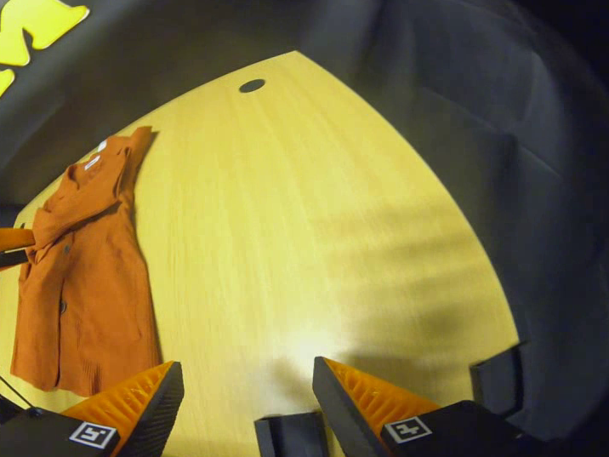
Q: How far from pixel (95, 347) is pixel (51, 119), in inches?
A: 24.0 inches.
Q: What's the depth to pixel (51, 119), in inches?
A: 15.4 inches.
Q: Check whether the distance from the camera to pixel (95, 347) is below 5 inches.
A: No.
Q: how much further back is pixel (23, 214) compared to pixel (262, 91)
(in inches)
A: 4.8 inches.
Q: Is pixel (179, 301) at a shallower depth than pixel (139, 434)?
A: No.
